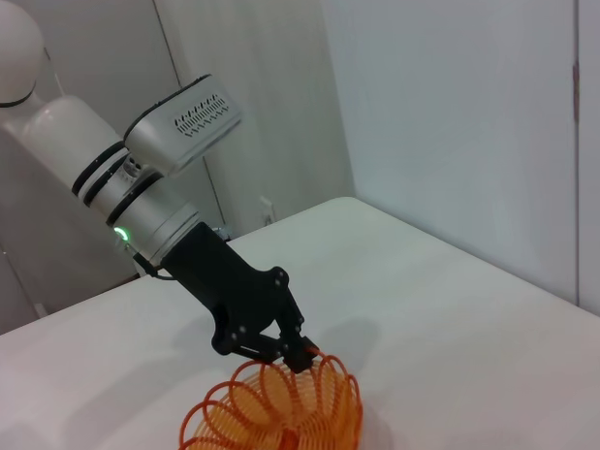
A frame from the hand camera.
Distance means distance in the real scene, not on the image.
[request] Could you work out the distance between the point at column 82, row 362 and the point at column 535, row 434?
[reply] About 46.2 cm, straight-line.
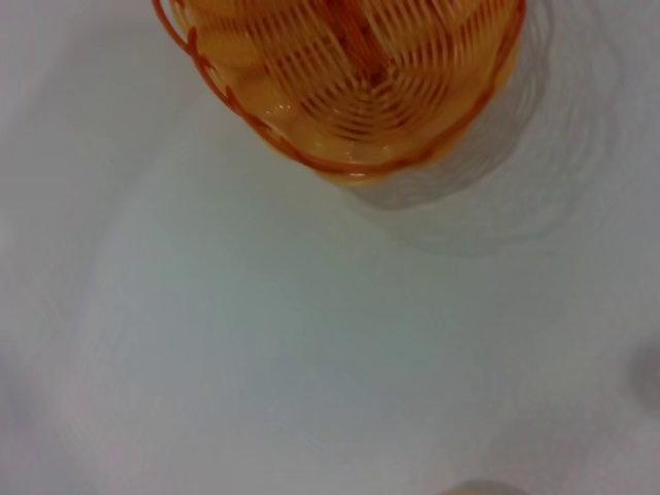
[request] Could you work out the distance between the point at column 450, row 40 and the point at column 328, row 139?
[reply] About 6.2 cm, straight-line.
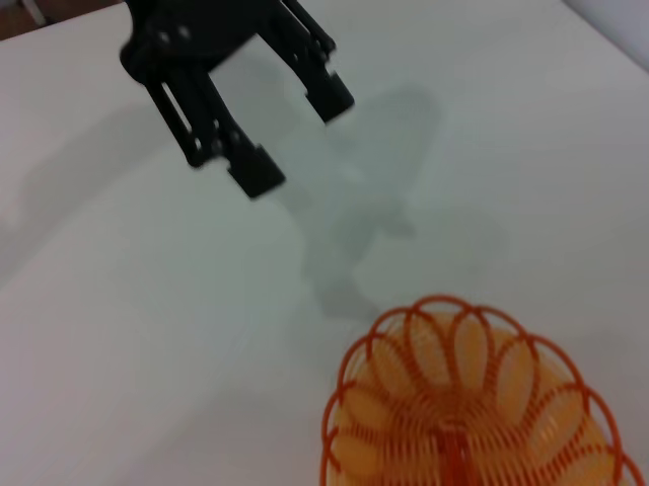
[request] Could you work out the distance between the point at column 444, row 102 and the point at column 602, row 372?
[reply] About 24.4 cm, straight-line.
